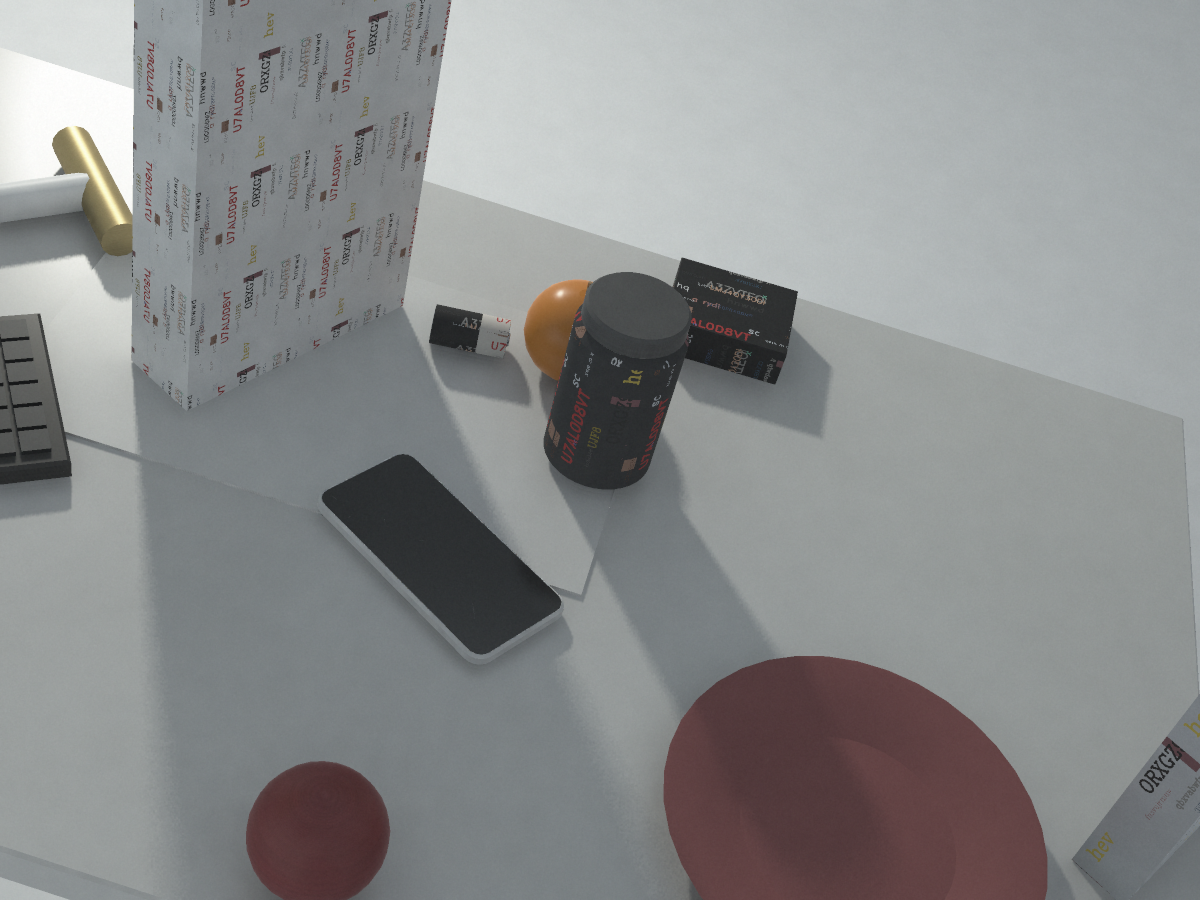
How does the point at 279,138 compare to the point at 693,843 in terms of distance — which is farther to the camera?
the point at 279,138

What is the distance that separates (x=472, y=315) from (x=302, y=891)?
43.4 cm

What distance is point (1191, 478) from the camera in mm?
2145

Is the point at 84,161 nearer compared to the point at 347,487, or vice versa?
the point at 347,487

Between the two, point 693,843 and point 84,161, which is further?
point 84,161

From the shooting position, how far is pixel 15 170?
43.52 inches

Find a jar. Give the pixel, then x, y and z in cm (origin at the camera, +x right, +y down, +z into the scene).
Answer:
(617, 380), at (1.0, -4.0, 93.2)

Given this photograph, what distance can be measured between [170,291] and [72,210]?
0.19 meters

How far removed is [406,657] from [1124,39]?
2547 mm

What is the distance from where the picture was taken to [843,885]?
834 mm

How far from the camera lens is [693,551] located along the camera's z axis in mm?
985

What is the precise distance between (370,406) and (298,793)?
0.33 meters

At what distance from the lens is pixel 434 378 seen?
1043mm

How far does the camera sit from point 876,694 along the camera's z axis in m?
0.92

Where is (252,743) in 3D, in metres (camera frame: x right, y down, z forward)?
(-0.177, 0.150, 0.826)

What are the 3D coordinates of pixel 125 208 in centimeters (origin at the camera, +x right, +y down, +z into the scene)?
(-31.1, -15.8, 106.1)

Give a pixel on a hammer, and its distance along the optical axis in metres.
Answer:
(74,192), 1.066 metres

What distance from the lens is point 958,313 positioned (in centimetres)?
229.8

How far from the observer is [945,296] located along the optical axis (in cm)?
232.1
